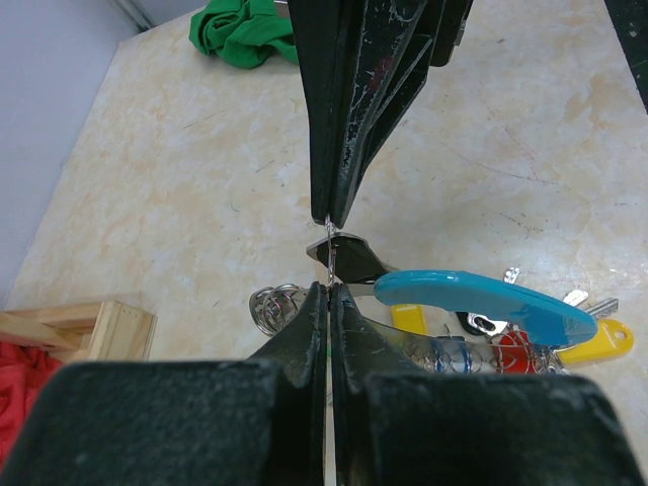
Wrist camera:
<question>Along the gripper's pointing direction, how far is the fingertip plane from the yellow tag seen at (408,316)?
1. 6.4 centimetres 2. 11.4 centimetres</question>
<answer>1</answer>
<question>Do I correct left or right to get aligned with the yellow tag seen at (408,316)?
1. right 2. left</question>
<answer>1</answer>
